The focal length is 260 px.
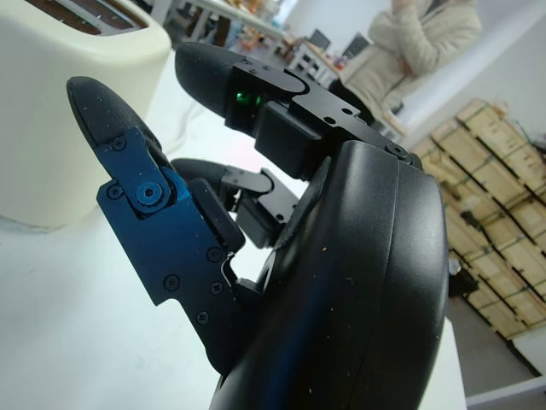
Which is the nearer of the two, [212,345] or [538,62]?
[212,345]

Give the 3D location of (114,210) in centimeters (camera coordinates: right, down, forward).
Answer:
(-4.1, 0.3, 7.0)

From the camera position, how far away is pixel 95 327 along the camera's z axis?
0.189 metres

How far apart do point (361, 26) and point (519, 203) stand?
215.5 cm

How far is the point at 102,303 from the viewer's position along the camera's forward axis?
0.201 meters

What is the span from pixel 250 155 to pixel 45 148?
13.77 inches

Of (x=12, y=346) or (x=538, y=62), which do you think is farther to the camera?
(x=538, y=62)

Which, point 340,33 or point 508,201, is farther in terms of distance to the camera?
point 340,33

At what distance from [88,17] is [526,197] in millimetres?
2539

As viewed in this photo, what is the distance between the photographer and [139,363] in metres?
0.191

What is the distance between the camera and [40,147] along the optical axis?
150 mm

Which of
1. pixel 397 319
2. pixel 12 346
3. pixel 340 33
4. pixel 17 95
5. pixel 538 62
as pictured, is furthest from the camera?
pixel 340 33

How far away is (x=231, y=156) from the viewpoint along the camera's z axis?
0.437 meters

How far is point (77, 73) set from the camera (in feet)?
0.425

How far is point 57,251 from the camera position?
0.205m

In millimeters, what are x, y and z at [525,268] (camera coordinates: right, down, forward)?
(1837, 480, 1749)

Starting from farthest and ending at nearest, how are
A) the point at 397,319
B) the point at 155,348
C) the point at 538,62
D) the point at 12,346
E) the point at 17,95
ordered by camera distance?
the point at 538,62 → the point at 155,348 → the point at 12,346 → the point at 17,95 → the point at 397,319

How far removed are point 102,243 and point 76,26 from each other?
169mm

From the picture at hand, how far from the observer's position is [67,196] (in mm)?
186

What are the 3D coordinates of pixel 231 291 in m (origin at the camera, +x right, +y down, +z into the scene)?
(-0.009, 0.024, 0.068)

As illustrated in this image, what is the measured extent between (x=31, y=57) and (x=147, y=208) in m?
0.115

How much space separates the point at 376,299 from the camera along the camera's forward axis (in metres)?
0.051

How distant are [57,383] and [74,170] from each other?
137 millimetres
